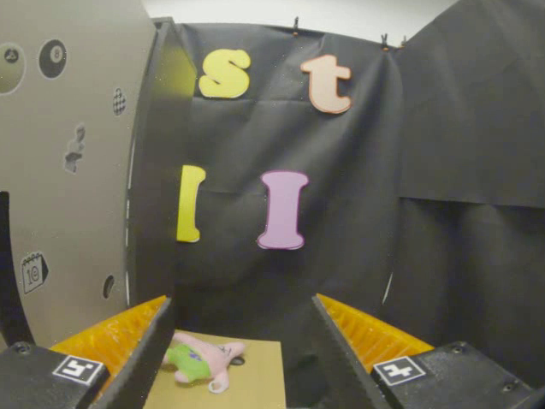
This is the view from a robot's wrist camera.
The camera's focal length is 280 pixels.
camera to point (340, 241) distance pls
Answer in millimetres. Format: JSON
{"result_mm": 924}
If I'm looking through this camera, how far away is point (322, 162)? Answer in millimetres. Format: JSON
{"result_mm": 899}
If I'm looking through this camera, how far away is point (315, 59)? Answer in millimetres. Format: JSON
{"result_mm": 868}
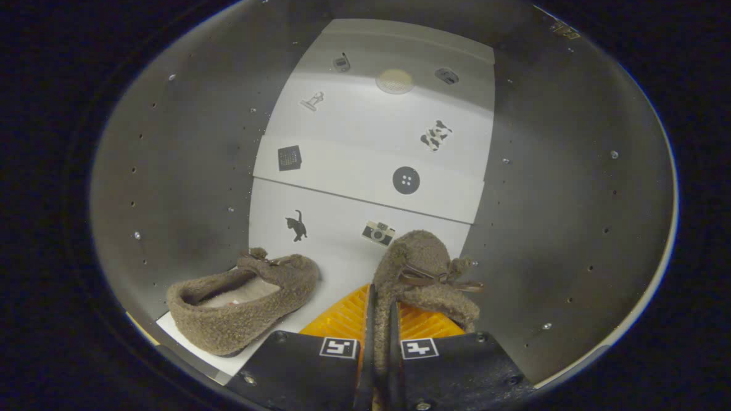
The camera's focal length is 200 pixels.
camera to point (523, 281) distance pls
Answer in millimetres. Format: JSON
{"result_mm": 130}
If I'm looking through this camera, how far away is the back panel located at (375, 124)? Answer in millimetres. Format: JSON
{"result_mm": 268}
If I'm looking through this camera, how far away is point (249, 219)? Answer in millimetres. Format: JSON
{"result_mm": 307}
